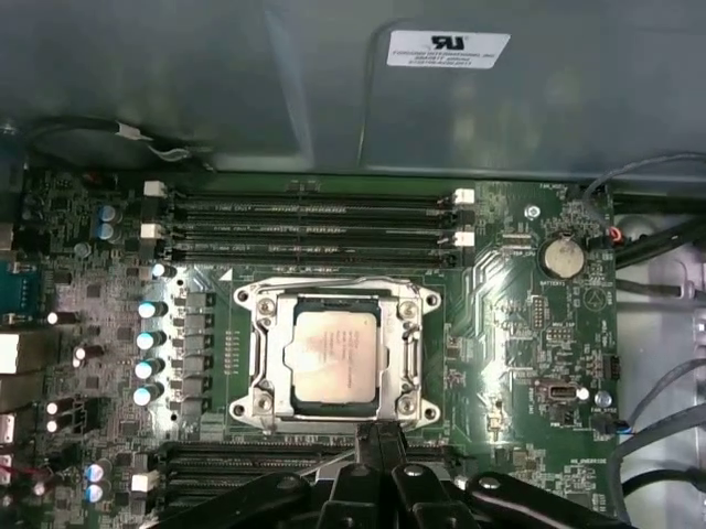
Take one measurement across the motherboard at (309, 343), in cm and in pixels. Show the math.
True size ≈ 14.3 cm
Endpoints: (309, 175), (309, 466)
Size in pixels = 466 - 175 = 291 px
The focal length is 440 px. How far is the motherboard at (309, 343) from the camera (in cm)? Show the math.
Depth = focal length × true size / size in pixels = 440 × 14.3 / 291 = 21.6 cm
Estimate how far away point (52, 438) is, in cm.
21.0
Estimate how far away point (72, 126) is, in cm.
16.4
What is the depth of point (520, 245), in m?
0.224
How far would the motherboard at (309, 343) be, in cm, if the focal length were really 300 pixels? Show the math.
Depth = focal length × true size / size in pixels = 300 × 14.3 / 291 = 14.7 cm
